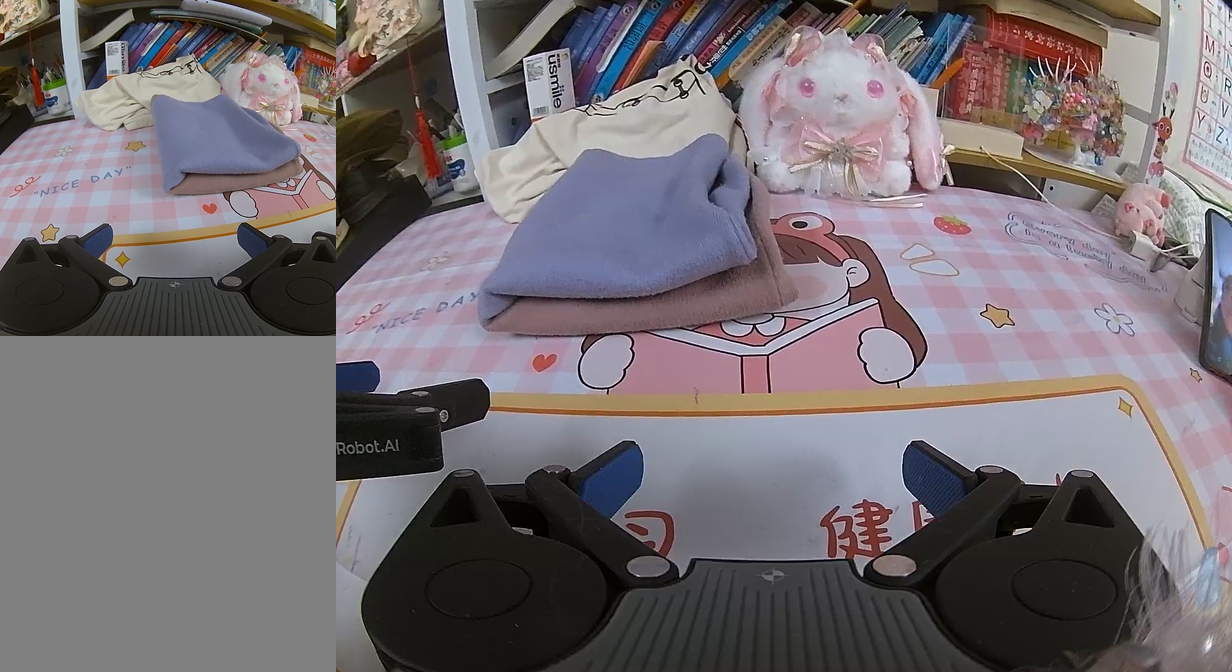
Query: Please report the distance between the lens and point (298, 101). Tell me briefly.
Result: Looking through the camera, point (298, 101) is about 384 mm away.
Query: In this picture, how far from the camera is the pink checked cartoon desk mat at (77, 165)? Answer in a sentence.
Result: The image puts the pink checked cartoon desk mat at (77, 165) at a depth of 291 mm.
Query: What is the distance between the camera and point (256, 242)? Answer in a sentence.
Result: Seen from the camera, point (256, 242) lies at a depth of 101 mm.
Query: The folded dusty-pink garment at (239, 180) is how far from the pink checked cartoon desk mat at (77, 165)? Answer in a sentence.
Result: A string stretched from the pink checked cartoon desk mat at (77, 165) to the folded dusty-pink garment at (239, 180) would measure 246 mm.
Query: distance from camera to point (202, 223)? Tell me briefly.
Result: Point (202, 223) appears at a camera distance of 198 mm.
